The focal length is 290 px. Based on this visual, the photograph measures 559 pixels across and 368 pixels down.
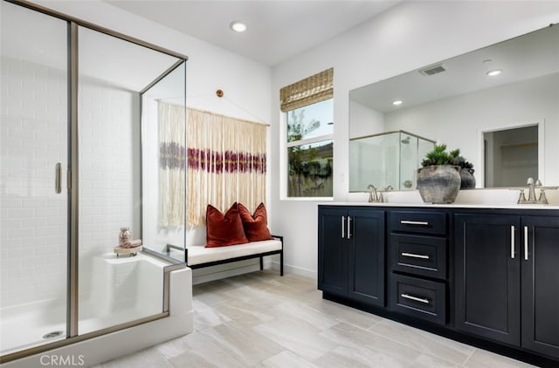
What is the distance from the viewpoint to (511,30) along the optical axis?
2201 millimetres

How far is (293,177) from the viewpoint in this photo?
4.10 meters

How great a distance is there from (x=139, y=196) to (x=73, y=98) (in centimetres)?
94

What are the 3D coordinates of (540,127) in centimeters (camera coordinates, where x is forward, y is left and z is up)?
(209, -187, 40)

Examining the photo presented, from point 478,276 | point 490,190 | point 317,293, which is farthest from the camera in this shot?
point 317,293

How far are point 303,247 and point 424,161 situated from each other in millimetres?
1848

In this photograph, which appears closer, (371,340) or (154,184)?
(371,340)

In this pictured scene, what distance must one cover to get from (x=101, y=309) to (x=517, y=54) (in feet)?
11.6

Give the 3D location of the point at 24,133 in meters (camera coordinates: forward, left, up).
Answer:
(2.02, 1.77, 0.35)

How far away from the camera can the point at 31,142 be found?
2.00 m

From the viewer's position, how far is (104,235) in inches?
91.8

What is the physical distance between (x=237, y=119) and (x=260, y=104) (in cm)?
53

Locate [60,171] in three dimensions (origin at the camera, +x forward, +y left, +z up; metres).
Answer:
(1.86, 1.39, 0.08)

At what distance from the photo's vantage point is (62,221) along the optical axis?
1.88 metres

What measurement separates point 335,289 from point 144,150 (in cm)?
215

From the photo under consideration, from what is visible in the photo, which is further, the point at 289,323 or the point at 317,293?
the point at 317,293

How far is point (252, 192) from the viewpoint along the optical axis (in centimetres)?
397

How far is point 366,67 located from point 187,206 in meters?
2.50

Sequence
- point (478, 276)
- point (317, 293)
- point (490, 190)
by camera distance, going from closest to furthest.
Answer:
point (478, 276), point (490, 190), point (317, 293)

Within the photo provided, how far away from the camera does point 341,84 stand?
3365 millimetres

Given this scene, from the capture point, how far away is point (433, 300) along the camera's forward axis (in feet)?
7.02

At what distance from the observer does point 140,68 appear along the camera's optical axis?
248 cm
